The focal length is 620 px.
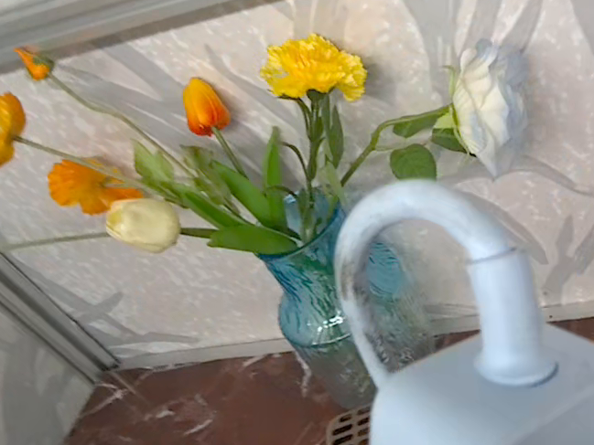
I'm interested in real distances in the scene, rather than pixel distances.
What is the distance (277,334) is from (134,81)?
32.7 centimetres

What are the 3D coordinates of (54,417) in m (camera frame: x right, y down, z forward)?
(-0.272, 0.221, 0.877)

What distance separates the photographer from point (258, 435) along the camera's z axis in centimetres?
68.3

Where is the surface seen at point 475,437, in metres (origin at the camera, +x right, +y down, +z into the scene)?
(0.025, 0.029, 0.084)

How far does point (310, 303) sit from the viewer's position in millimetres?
579

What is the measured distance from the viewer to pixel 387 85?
1.706 feet

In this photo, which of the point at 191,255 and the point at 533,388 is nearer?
the point at 533,388

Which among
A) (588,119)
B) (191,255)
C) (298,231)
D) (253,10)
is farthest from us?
(191,255)

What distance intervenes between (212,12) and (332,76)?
0.405ft

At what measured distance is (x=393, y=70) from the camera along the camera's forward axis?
51.0 cm

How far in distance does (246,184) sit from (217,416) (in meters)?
0.285

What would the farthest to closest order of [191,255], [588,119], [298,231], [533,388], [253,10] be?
[191,255] → [298,231] → [253,10] → [588,119] → [533,388]

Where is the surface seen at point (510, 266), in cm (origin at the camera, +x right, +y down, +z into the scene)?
(3.4, 0.7, 9.4)

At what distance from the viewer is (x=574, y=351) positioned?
99mm

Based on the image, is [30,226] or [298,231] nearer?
[298,231]

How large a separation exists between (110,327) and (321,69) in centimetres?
52.3

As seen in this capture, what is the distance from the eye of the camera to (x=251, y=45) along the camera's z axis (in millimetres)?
539

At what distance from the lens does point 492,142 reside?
1.372ft

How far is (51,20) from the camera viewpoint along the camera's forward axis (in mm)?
532

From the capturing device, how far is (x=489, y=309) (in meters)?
0.096

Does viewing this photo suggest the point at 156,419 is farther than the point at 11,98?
Yes

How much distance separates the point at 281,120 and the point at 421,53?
0.146 meters

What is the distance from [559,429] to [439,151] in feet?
1.566
